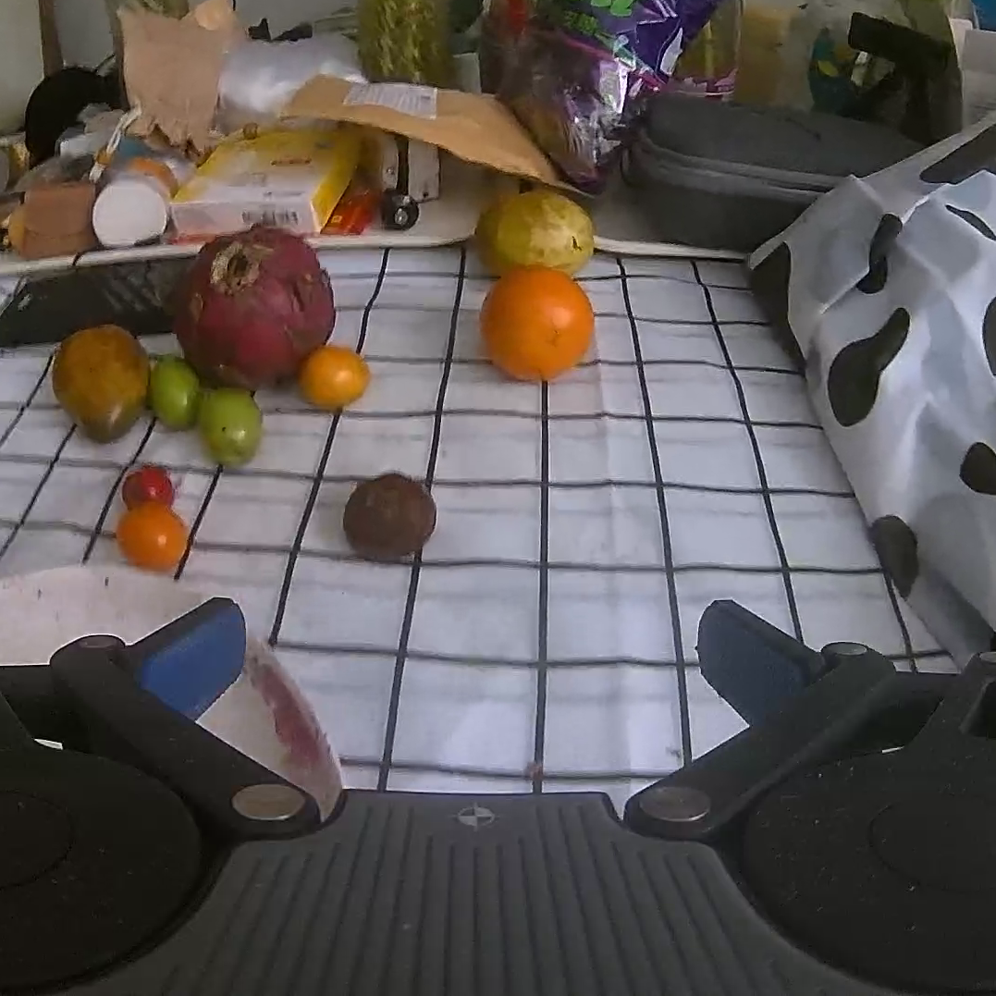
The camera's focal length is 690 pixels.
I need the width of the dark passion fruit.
around 1.4 inches
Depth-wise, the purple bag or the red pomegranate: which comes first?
the red pomegranate
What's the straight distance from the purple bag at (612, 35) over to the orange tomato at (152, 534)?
around 15.0 inches
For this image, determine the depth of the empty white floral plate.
around 8.2 inches
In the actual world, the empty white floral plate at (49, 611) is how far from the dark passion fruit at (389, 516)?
around 5.2 inches
